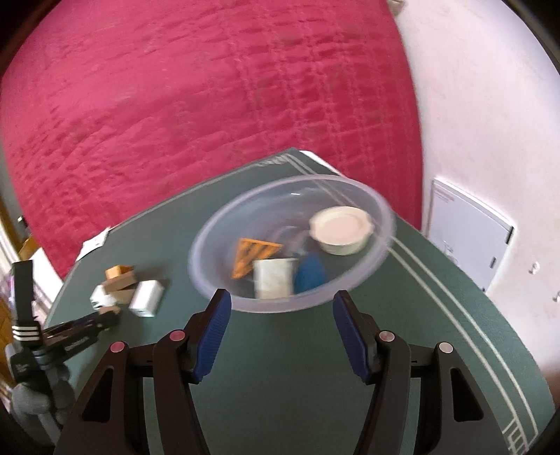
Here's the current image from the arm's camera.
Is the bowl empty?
No, it holds several items.
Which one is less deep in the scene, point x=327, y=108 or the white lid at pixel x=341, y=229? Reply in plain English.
Of point x=327, y=108 and the white lid at pixel x=341, y=229, the shallower in depth is the white lid at pixel x=341, y=229.
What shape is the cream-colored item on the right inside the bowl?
It is round.
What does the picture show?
A clear bowl holding a few small items sits on a dark green surface with more small items to its left, a fluffy pinkish-red fabric behind it, and dark gripper fingers in front.
